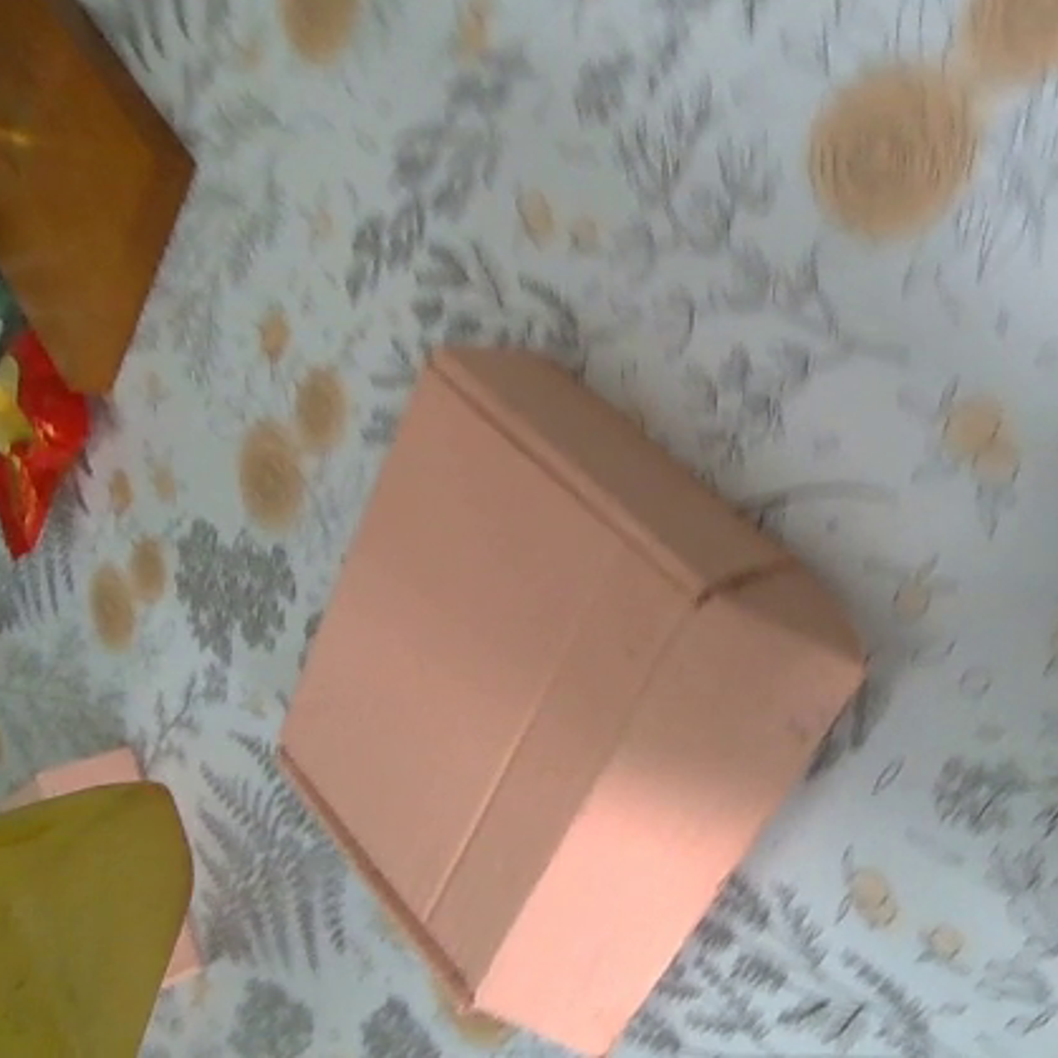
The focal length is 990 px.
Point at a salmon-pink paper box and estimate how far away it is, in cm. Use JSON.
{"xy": [571, 680], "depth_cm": 23.6}
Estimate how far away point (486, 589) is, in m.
0.251
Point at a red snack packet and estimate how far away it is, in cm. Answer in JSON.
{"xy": [34, 427], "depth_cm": 42.3}
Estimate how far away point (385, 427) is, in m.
0.332
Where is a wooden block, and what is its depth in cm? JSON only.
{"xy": [71, 210], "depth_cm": 40.9}
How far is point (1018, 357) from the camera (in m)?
0.211
